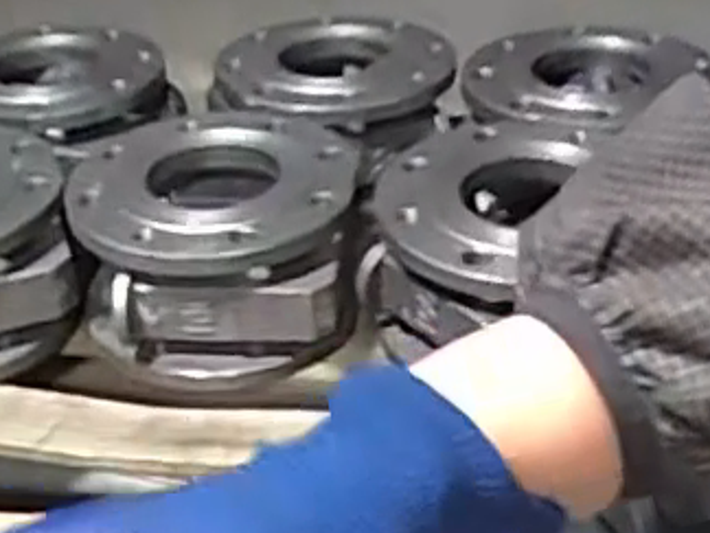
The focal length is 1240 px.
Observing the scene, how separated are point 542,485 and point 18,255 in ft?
2.070

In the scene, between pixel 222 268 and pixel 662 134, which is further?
pixel 222 268

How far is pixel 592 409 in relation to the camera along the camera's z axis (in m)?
0.284

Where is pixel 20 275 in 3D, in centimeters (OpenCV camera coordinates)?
(-23.6, 0.6, 86.4)

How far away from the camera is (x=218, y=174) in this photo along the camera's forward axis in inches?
39.43

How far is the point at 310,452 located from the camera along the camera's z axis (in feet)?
0.950

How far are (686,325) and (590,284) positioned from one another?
29 mm

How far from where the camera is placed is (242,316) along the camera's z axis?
2.828 ft

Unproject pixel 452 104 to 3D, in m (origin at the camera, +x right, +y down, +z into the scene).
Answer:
(0.086, -0.144, 1.108)

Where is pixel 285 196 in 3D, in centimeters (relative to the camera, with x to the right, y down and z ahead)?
(-5.1, -5.2, 91.0)

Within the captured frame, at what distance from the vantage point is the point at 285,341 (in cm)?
88.1

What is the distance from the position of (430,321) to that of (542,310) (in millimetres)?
556

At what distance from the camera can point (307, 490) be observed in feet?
0.928

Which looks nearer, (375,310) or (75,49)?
(375,310)

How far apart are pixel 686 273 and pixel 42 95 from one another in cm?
82.7

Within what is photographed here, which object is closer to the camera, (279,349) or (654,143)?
(654,143)

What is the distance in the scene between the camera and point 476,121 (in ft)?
3.234

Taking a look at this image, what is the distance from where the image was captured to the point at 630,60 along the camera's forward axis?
1.078m

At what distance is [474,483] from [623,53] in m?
0.861

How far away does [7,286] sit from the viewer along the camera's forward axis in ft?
2.830

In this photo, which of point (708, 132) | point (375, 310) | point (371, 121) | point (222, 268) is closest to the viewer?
point (708, 132)

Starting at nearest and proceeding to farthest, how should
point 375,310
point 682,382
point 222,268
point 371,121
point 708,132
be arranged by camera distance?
1. point 682,382
2. point 708,132
3. point 222,268
4. point 375,310
5. point 371,121

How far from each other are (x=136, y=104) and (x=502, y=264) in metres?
0.401
